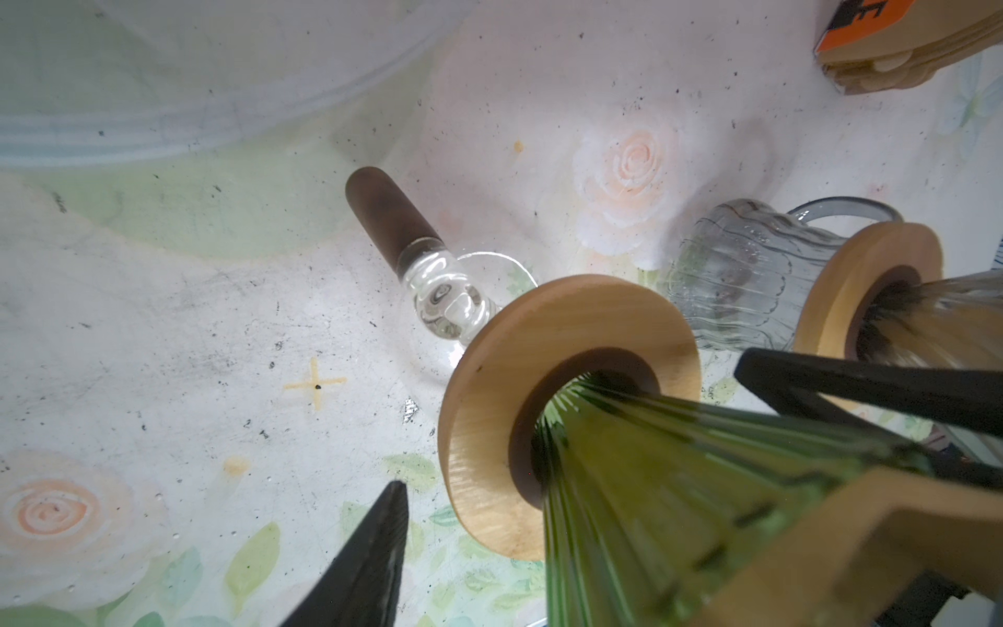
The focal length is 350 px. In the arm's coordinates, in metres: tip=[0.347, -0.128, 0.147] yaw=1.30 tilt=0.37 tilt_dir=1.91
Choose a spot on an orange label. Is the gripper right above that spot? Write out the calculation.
Orange label: at (848, 27)
Spot straight below the gripper: (470, 466)
Gap right in the image ≈ 0.312 m
Gap up in the image ≈ 0.186 m
Image right, in the arm's axes = (cos(yaw), sin(yaw)) = (cos(1.30), sin(1.30)) = (0.267, 0.964)
Image up, in the arm's axes = (-sin(yaw), cos(yaw)) = (-0.964, 0.267)
Move = gap right * image right + gap up * image up = 0.312 * (0.267, 0.964) + 0.186 * (-0.964, 0.267) = (-0.096, 0.350) m
Goal = tip + move = (0.347, -0.128) + (-0.096, 0.350) = (0.251, 0.222) m
Distance to move = sqrt((-0.096)^2 + 0.350^2) = 0.363 m
Lined up (within 0.02 m)? 0.363 >= 0.02, so no
